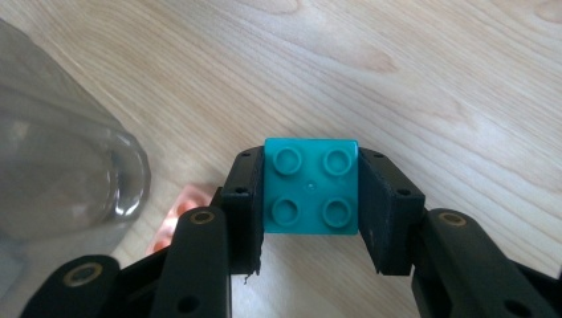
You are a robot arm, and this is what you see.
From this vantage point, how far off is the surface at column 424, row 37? 12.3 cm
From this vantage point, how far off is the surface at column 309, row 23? 13.0 cm
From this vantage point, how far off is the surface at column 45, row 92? 14.1 cm
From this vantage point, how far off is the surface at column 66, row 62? 14.2 cm
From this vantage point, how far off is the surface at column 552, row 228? 11.0 cm
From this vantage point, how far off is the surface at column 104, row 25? 14.2 cm
